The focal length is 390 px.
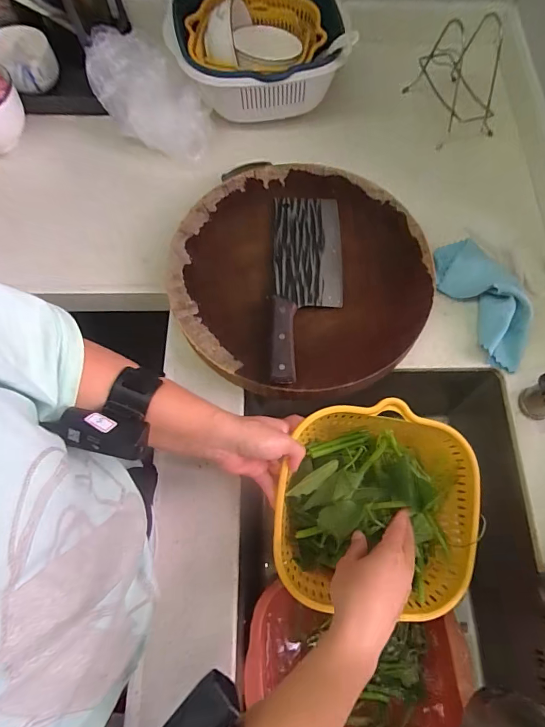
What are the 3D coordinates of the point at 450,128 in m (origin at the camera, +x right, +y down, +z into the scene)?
(0.308, -0.394, 0.678)

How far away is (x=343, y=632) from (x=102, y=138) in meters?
0.825

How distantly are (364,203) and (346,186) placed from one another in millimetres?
38

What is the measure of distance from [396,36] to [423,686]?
1.120 metres

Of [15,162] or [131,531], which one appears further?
[15,162]

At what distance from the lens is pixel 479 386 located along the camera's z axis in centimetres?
56.7

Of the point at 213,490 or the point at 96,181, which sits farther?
the point at 96,181

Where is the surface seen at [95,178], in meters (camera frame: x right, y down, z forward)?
(-0.279, -0.290, 0.694)

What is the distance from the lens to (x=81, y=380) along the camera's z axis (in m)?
0.368

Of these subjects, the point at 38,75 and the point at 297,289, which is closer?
the point at 297,289

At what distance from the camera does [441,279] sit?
57.8 cm

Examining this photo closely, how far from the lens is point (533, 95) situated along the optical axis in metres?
0.759

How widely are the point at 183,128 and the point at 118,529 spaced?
2.050ft

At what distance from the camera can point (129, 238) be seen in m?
0.640

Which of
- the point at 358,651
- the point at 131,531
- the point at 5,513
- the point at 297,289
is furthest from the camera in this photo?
the point at 297,289

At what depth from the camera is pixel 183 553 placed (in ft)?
1.441

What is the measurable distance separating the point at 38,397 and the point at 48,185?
1.681 ft

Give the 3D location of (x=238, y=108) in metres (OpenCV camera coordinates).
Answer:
(-0.047, -0.402, 0.680)

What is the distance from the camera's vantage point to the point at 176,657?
0.401m

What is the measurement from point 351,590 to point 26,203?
0.734 meters

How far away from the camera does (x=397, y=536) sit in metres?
0.351

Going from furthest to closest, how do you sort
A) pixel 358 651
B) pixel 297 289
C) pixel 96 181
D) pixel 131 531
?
pixel 96 181 > pixel 297 289 > pixel 131 531 > pixel 358 651

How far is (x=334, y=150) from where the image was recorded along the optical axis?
76.7 cm
